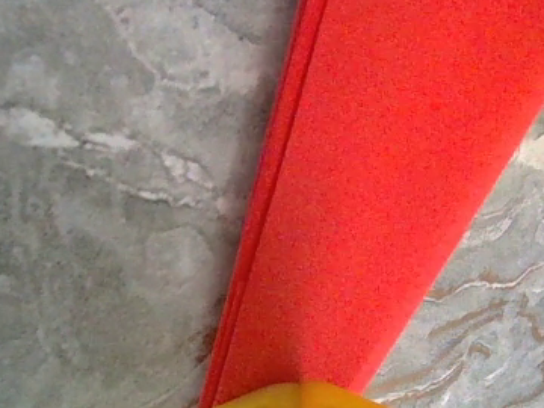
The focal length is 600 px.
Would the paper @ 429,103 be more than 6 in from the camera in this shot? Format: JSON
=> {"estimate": false}
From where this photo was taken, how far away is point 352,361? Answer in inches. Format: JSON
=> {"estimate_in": 3.7}
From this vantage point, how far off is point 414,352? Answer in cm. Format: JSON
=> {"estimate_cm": 10.8}
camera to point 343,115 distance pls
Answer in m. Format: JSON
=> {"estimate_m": 0.077}
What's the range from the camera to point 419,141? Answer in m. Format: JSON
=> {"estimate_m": 0.086}
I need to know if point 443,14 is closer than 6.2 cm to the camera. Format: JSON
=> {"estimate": false}
